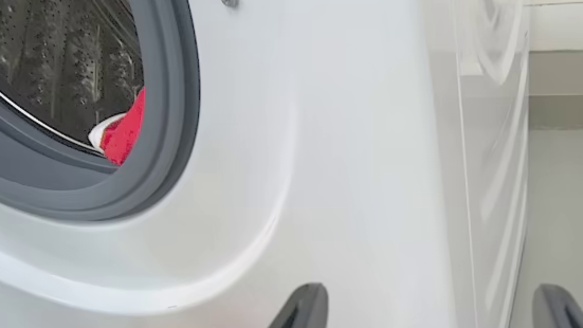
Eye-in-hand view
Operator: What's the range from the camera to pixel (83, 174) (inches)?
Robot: 18.9 inches from the camera.
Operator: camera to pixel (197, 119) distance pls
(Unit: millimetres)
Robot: Pixel (197, 119) sits about 345 millimetres away.
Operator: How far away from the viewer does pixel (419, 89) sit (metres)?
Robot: Somewhere near 0.243 metres.
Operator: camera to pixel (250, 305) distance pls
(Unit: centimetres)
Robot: It's about 38.2 centimetres away.
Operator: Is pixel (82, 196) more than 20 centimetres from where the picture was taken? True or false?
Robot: true
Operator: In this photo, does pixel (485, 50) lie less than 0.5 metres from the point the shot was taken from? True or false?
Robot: true
